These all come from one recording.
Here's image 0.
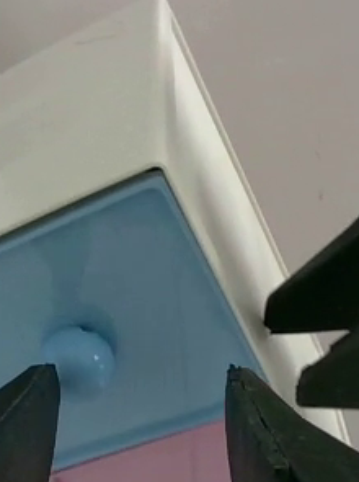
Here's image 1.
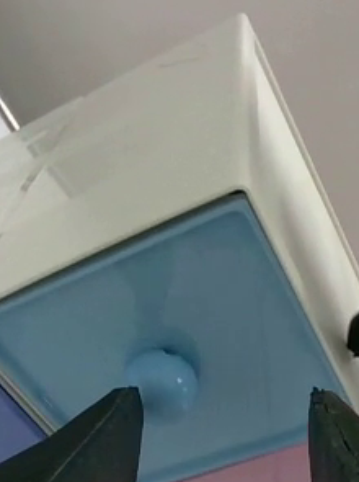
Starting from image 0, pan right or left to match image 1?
left

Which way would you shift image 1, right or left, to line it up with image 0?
left

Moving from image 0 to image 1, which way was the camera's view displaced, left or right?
left

